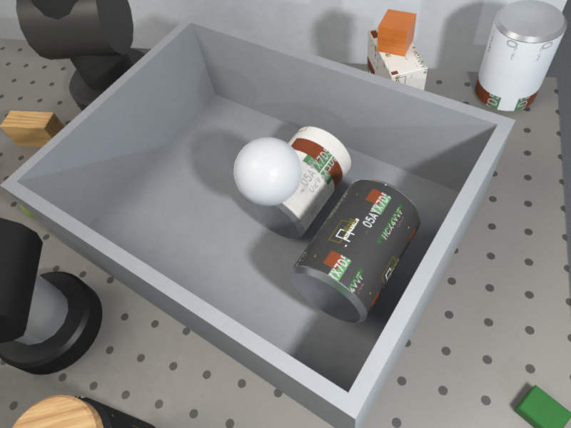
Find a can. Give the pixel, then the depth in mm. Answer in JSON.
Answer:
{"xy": [314, 185], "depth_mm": 477}

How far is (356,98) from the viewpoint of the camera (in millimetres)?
500

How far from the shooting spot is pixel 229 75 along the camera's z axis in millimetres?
606

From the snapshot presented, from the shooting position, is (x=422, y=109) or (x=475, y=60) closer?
(x=422, y=109)

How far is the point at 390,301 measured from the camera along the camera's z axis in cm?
46.3

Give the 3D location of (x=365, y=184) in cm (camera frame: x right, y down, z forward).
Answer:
(7.1, -2.6, 40.4)

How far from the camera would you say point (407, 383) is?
1.386 feet

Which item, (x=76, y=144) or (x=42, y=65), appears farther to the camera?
(x=42, y=65)

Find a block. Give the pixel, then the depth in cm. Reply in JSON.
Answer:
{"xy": [31, 127], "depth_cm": 61.6}

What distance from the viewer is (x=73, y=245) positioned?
50.1 centimetres

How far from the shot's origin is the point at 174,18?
0.856 m

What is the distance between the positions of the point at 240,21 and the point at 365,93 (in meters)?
0.434

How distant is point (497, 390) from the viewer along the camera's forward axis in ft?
1.345

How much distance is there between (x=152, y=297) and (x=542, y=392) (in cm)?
36.0

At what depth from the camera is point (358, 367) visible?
43.3 centimetres

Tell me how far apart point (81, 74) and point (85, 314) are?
350 millimetres

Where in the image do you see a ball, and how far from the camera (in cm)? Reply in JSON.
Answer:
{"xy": [268, 171], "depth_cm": 40.5}

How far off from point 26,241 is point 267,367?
0.240 meters

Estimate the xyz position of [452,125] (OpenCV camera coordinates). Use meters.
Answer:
(0.164, -0.088, 0.452)

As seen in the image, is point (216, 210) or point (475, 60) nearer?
point (216, 210)
